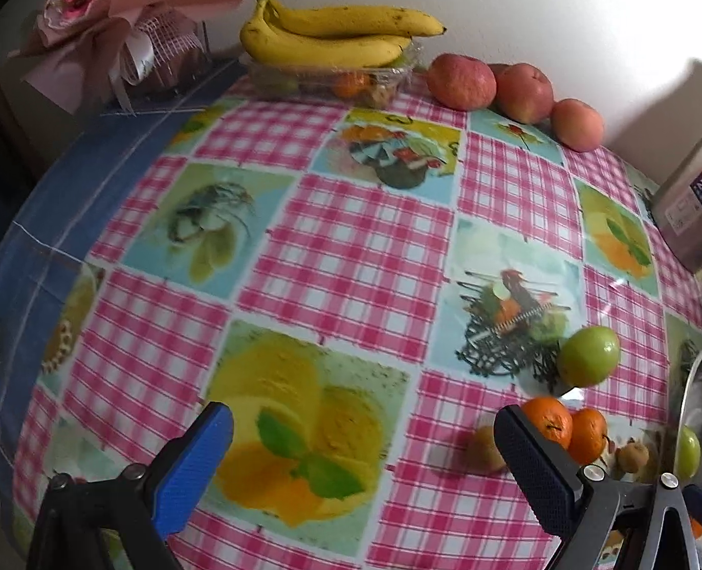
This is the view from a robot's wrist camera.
[request] How much distance separates the camera from the surface at (413, 130)? Use centimeters.
[reply] 27.9
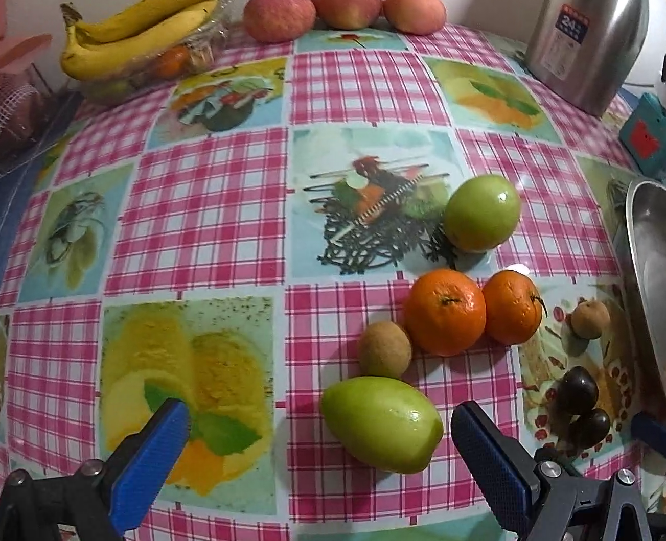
[request] How much distance separates the camera from the surface at (571, 197)? Use centimeters.
[reply] 19.2
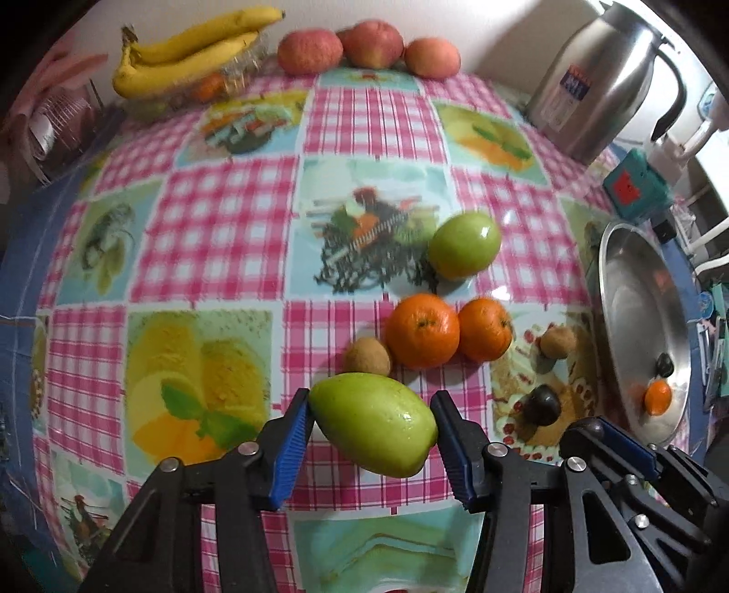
[request] How much distance separates the camera from the surface at (186, 217)? Use centimeters.
[reply] 17.0
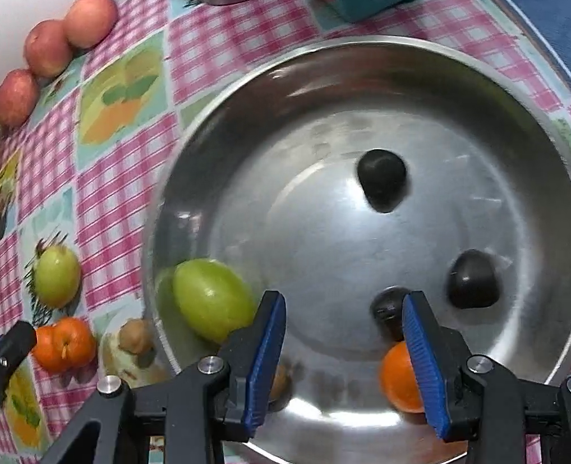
[request] How much distance separates the camera from the surface at (181, 203)? Use centimeters.
[reply] 19.9
